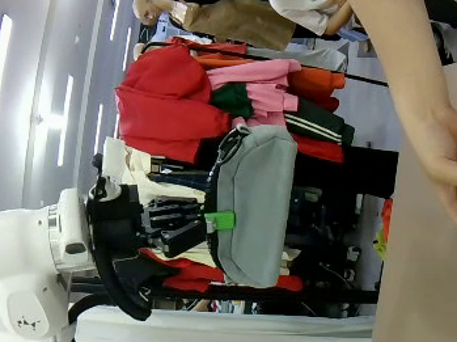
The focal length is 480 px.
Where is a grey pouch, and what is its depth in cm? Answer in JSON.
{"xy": [250, 184], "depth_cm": 58.4}
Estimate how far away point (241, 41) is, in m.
2.968
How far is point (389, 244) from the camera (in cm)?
97.0
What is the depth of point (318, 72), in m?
1.905
